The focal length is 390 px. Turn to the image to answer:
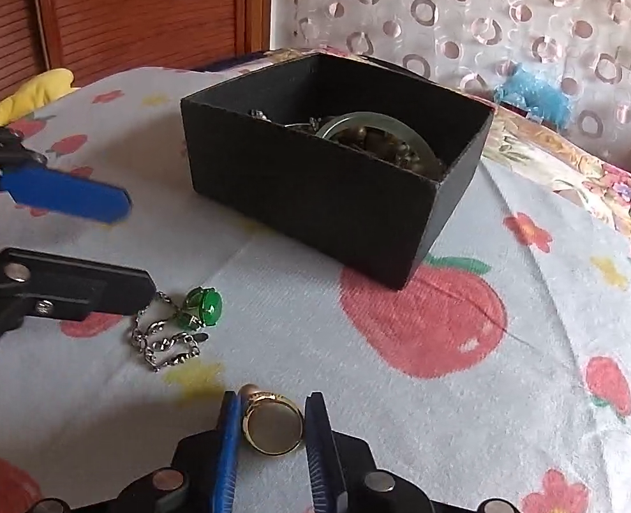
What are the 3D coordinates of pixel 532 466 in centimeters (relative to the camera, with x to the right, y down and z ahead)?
(8.3, 7.3, 11.4)

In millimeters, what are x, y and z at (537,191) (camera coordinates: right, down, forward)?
(167, -53, 259)

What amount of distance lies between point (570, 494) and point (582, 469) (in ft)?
0.042

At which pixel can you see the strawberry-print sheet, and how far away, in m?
[499,453], 0.118 m

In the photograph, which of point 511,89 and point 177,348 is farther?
point 511,89

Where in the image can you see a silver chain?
[164,342]

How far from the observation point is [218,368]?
134mm

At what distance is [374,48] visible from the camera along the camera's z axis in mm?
1916

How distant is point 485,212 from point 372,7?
6.670 ft

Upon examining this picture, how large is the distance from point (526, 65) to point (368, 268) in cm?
199.2

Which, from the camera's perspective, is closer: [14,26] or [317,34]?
[14,26]

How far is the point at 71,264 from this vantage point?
101 millimetres

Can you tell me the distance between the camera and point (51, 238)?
0.177 m

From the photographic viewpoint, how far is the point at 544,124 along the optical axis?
153.3 centimetres

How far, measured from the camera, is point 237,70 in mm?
1022

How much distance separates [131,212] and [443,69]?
202.8 centimetres

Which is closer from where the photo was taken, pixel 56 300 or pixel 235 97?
pixel 56 300

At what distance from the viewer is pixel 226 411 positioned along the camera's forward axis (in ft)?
0.330

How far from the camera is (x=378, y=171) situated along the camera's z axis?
0.460 ft
